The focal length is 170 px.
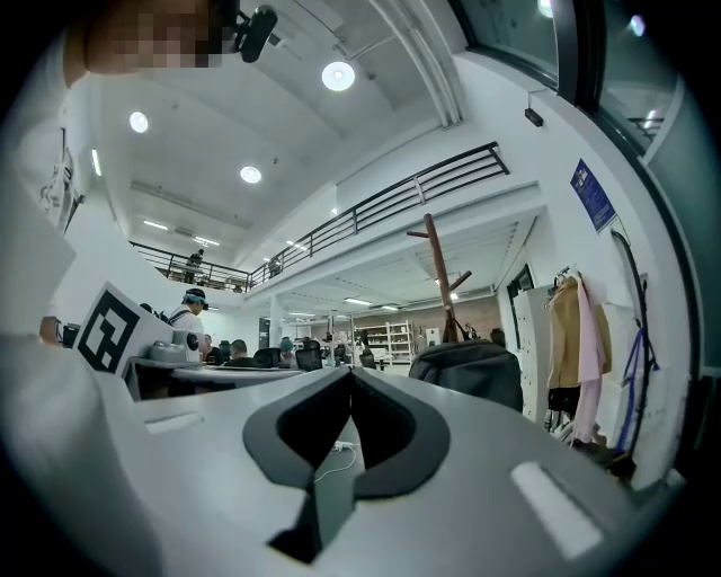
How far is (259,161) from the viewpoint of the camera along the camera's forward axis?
150.88 inches

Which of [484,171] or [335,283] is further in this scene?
[335,283]

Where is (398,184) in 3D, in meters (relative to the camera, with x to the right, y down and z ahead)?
(0.687, -1.770, 2.689)

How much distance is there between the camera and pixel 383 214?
2.823 metres

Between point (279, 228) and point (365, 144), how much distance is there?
12.281ft

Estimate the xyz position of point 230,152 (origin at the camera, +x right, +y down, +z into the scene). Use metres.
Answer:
(-3.567, -3.682, 3.319)

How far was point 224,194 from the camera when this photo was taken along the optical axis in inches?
178.81

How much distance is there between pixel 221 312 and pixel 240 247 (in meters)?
3.430

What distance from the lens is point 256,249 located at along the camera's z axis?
6313mm

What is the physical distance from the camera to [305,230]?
5.746m

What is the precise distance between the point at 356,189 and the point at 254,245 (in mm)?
5014

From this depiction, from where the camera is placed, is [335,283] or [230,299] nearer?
[335,283]

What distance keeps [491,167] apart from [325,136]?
394.3cm

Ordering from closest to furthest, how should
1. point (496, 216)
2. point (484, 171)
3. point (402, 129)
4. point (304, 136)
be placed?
point (496, 216), point (484, 171), point (402, 129), point (304, 136)

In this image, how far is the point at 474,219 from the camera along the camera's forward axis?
68.60 inches

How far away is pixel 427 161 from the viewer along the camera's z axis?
251.4 cm

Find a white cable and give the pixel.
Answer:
[340, 446]

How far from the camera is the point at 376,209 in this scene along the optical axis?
2.942 meters
